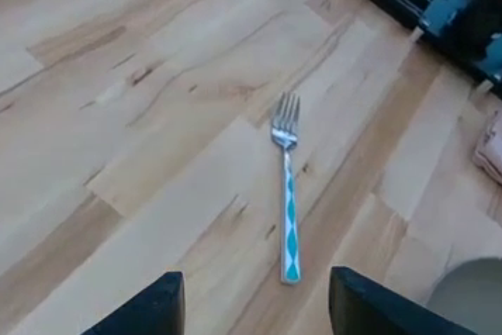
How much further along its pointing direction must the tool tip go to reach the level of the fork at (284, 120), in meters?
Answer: 0.321m
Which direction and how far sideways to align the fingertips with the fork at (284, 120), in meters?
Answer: 0.054m right
